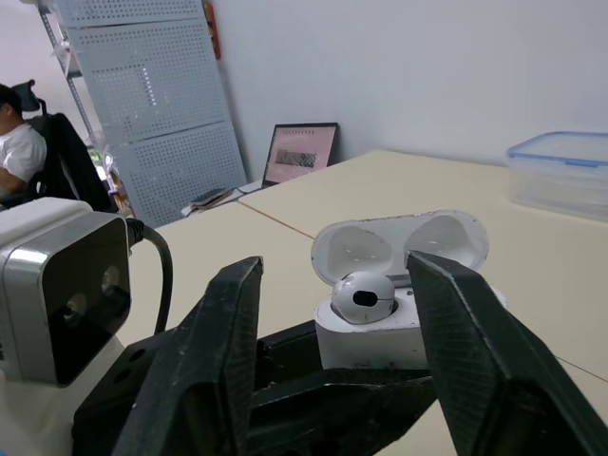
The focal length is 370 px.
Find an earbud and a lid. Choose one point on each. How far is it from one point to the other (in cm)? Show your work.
Earbud: at (364, 294), depth ≈ 10.2 cm
Lid: at (376, 244), depth ≈ 11.1 cm
Difference in the image plane ≈ 1.5 cm
Depth difference = 11.1 - 10.2 = 0.9 cm
Distance = √(difference in the image plane² + depth difference²) = √(1.5² + 0.9²) = 1.7 cm
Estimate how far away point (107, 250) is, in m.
0.110
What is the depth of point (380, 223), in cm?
11.0
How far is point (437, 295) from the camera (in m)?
0.082
